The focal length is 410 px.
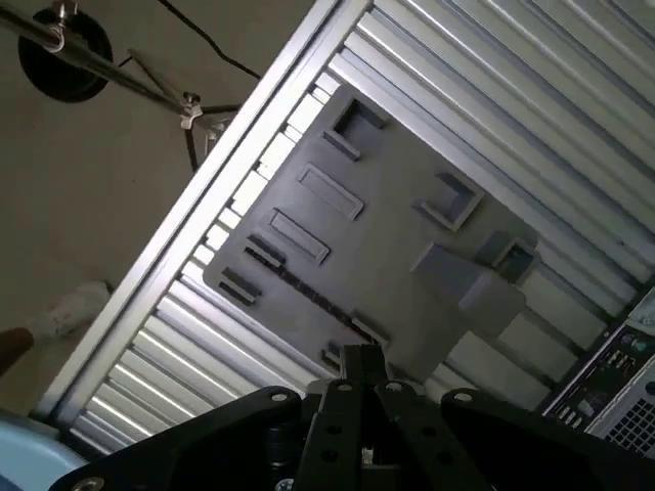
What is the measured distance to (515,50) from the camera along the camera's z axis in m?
0.331

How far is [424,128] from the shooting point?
0.339m

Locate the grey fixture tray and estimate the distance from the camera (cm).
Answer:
(388,220), 34.3 cm

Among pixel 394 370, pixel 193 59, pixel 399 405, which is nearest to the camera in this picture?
pixel 399 405

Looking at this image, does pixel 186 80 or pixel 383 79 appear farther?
pixel 186 80

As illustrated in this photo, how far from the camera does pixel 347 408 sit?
0.108m

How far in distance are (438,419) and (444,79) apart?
0.306m

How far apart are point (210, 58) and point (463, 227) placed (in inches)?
38.43

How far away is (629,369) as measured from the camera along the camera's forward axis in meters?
0.320

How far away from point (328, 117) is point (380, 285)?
148 millimetres

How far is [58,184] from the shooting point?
3.636 ft

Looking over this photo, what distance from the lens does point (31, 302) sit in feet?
3.828

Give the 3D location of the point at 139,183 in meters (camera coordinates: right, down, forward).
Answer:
(-0.521, -0.183, 1.112)

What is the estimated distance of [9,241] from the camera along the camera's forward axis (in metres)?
1.135

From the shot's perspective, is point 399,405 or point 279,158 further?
point 279,158

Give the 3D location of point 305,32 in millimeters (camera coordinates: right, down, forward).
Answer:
(-19, -178, 329)

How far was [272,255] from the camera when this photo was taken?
0.332 meters

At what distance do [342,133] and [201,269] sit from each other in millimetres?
168
